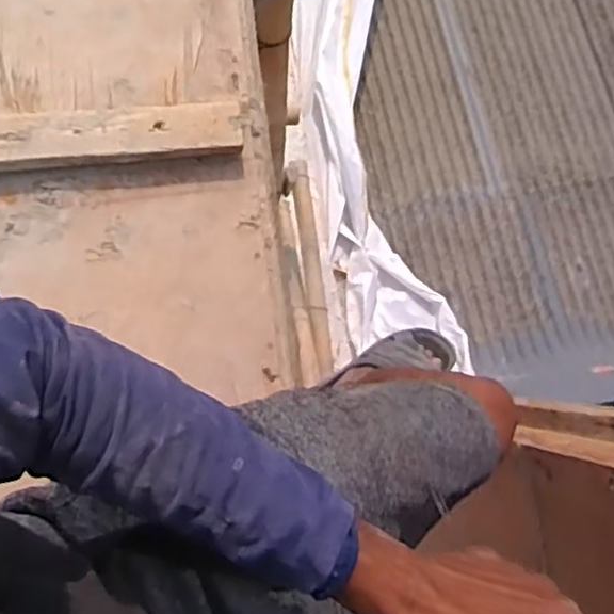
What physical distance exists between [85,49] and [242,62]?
16.0cm

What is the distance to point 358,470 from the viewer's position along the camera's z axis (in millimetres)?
595

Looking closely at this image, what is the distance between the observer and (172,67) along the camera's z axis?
0.679m

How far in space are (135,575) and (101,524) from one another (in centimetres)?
4.0

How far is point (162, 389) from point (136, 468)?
39 mm

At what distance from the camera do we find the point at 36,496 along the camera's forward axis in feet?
1.654

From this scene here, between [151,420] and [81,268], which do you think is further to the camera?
[81,268]

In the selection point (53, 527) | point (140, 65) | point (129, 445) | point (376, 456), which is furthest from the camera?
point (140, 65)

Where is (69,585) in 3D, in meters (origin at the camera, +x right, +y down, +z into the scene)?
(-0.136, 0.157, 0.415)

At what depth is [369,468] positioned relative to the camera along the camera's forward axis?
60.0cm

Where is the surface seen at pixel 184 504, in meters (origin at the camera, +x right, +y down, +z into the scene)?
(-0.061, 0.095, 0.355)

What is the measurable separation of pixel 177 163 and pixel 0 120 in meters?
0.169

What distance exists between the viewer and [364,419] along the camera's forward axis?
62.3cm

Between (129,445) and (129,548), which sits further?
(129,548)

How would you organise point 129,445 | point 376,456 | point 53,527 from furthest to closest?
point 376,456 → point 53,527 → point 129,445

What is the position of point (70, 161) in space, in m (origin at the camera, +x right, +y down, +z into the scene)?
(-0.222, -0.137, 0.635)

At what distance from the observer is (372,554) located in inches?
14.42

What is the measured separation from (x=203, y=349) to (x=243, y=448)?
0.308 m

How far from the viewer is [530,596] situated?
1.219 feet

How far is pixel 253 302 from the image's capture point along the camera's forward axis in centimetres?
66.9

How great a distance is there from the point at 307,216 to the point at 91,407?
2041 millimetres

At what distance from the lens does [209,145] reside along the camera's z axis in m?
0.649

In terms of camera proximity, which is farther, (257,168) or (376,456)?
(257,168)
